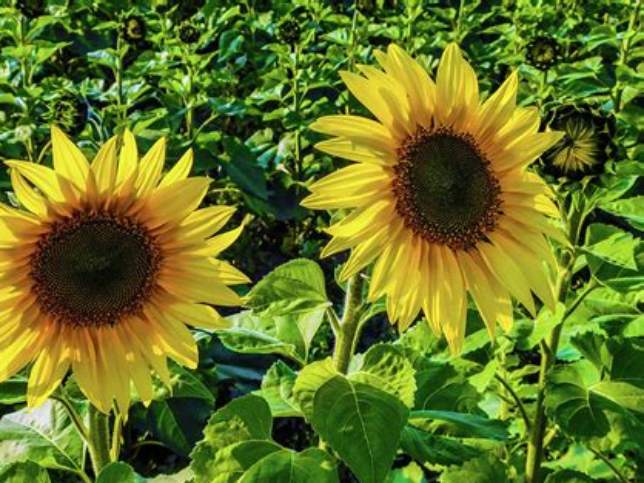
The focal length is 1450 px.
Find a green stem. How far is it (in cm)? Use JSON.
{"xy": [298, 114], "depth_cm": 212.7}
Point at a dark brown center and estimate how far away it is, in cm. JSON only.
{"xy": [94, 269], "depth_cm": 106.3}
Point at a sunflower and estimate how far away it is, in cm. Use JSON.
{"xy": [91, 272], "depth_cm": 106.5}
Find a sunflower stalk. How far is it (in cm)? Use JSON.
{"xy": [550, 355], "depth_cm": 128.0}
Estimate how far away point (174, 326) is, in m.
1.066
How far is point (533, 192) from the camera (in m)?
1.056
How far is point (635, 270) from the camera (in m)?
1.238
